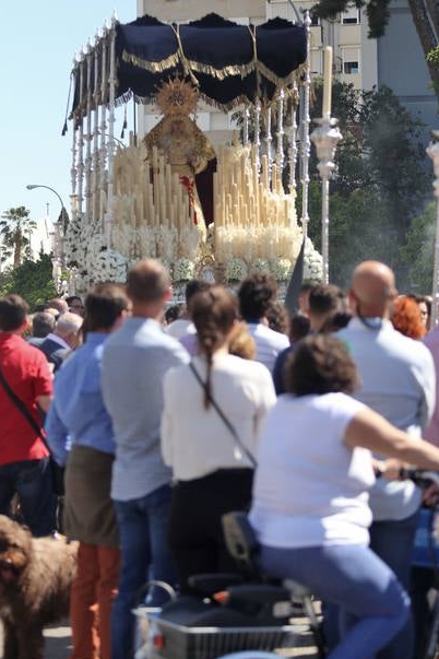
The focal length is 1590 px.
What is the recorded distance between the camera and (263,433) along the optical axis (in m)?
5.97

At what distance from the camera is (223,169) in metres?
24.2

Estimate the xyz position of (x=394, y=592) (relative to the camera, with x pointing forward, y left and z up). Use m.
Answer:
(5.94, -0.66, -0.99)

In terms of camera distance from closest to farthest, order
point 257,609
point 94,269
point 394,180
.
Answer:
point 257,609, point 94,269, point 394,180

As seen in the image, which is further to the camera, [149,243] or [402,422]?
[149,243]

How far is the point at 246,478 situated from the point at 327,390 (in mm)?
758

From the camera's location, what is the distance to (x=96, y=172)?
2393 cm

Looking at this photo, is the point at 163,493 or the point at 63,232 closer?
the point at 163,493

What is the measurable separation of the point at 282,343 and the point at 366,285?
6.07 ft

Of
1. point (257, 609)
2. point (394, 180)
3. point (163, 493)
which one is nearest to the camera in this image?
point (257, 609)

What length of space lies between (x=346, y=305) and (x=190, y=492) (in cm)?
233

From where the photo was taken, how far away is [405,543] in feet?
21.8

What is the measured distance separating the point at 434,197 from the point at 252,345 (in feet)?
139

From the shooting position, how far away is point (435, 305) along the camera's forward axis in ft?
35.9

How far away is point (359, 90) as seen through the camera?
5523 centimetres

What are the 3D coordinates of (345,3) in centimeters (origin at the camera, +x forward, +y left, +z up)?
(4151, -330, 852)

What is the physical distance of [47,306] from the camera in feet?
47.2

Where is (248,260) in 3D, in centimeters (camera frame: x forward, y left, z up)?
(2253, -41, 98)

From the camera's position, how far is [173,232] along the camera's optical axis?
22.3m

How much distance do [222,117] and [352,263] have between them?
30552mm

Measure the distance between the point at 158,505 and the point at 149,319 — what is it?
0.83 m

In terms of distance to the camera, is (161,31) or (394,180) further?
(394,180)

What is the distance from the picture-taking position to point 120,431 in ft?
23.4
